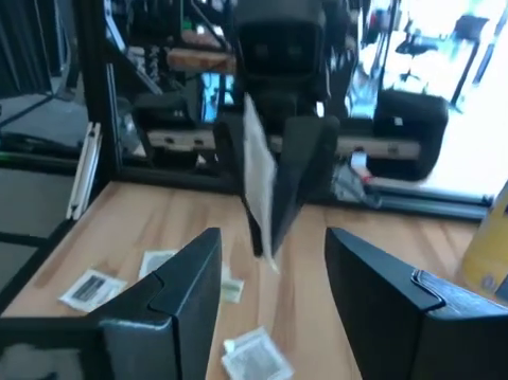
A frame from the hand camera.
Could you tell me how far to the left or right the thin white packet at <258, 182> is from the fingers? About 0.6 cm left.
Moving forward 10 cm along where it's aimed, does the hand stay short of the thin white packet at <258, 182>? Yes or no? no
